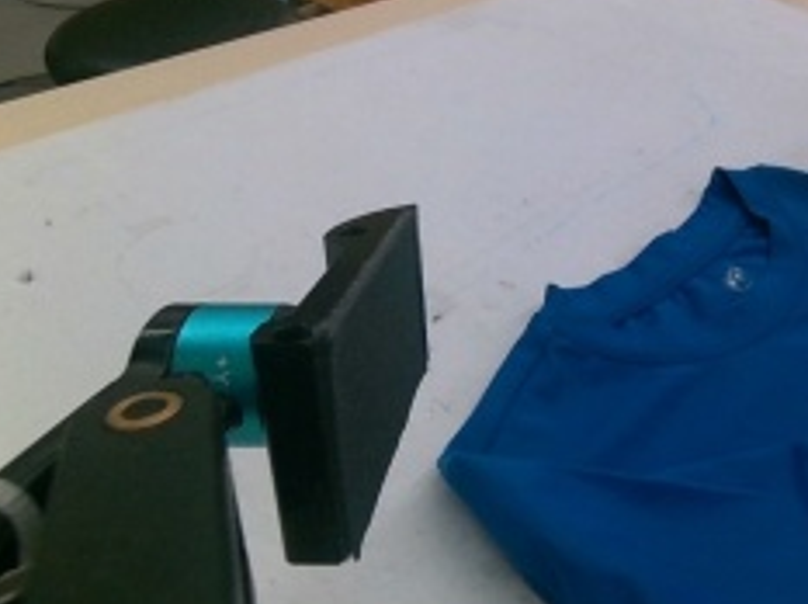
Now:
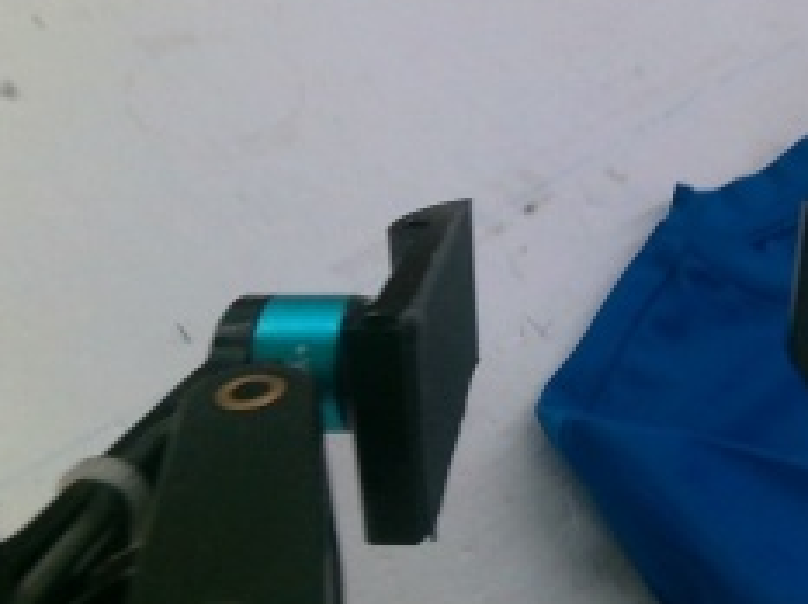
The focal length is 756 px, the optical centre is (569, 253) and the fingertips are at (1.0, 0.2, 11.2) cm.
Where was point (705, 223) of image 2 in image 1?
[571, 311]
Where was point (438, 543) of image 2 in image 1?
[362, 564]
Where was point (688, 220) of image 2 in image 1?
[556, 310]
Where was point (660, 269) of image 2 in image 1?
[535, 349]
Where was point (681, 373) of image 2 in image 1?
[555, 425]
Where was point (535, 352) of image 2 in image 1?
[440, 423]
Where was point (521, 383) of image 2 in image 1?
[429, 447]
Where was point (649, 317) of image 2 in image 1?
[528, 386]
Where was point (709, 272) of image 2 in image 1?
[574, 348]
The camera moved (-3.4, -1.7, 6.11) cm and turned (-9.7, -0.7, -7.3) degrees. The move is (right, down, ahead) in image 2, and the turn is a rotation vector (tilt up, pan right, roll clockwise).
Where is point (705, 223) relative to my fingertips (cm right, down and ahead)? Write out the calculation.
Same point in image 1: (571, 311)
Lens distortion: small
Corrected for the turn = (571, 311) rotated by (9.7, 0.7, 7.3) degrees = (581, 183)
Shift in x = 581 - 705 = -124 px
Pixels from centre = 581 - 569 = 12 px
Depth = (focal length * move right - pixels from centre * move ahead) / shift = (756 * (-3.4) - 12 * 6.11) / (-124) = (-2570.4 - 73.32) / (-124) = -2643.72 / (-124) = 21.3 cm
Right of the camera = (x - centre x) * depth / focal length = (705 - 569) * 21.3 / 756 = 3.8 cm
Down from the camera = (y - centre y) * depth / focal length = (223 - 253) * 21.3 / 756 = -0.8 cm
Offset = (right, down, depth) - fingertips = (3.8, -0.8, 21.3) - (1.0, 0.2, 11.2) = (2.8, -1.0, 10.1) cm
Is that point where the fingertips would close? no
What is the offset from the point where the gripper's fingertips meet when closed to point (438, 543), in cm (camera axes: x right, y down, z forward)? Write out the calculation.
Same point in image 1: (362, 564)
Lens distortion: small
Corrected for the turn = (362, 564) rotated by (9.7, 0.7, 7.3) degrees = (354, 396)
Shift in y = 396 - 543 = -147 px
Pixels from centre = 396 - 253 = 143 px
Depth = (focal length * move down - pixels from centre * move ahead) / shift = (756 * (-1.7) - 143 * 6.11) / (-147) = (-1285.2 - 873.73) / (-147) = -2158.93 / (-147) = 14.7 cm
Right of the camera = (x - centre x) * depth / focal length = (438 - 569) * 14.7 / 756 = -2.5 cm
Down from the camera = (y - centre y) * depth / focal length = (543 - 253) * 14.7 / 756 = 5.6 cm
Offset = (right, down, depth) - fingertips = (-2.5, 5.6, 14.7) - (1.0, 0.2, 11.2) = (-3.5, 5.4, 3.5) cm
Is that point where the fingertips would close? no
